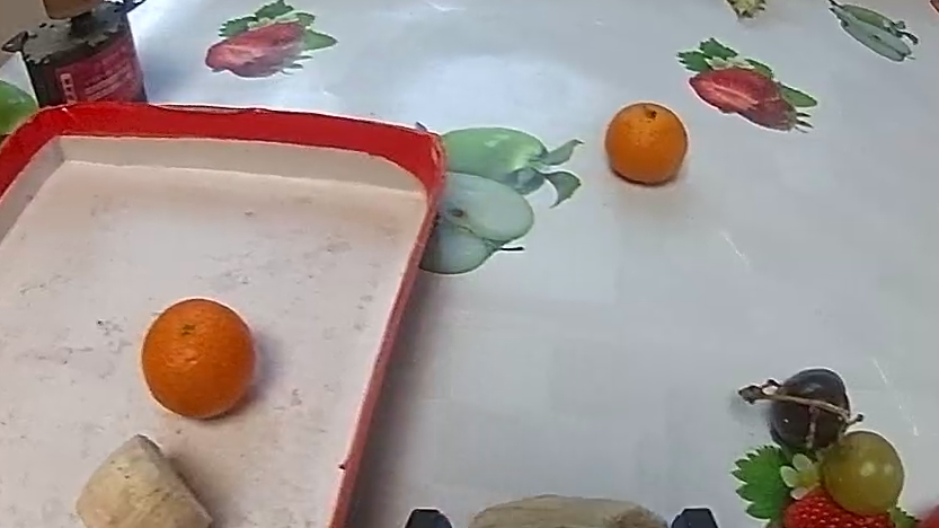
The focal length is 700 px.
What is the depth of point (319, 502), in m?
0.19
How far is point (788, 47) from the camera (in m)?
0.40
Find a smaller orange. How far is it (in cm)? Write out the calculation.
Position in the image: (647, 138)
Opposite edges: (605, 133), (685, 151)
Apparent span = √((685 - 605)² + (151 - 133)²) = 82 px
Real span ≈ 3.5 cm
Depth = focal length × real span / apparent span = 700 × 3.5 / 82 = 29.9 cm
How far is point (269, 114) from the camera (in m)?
0.25
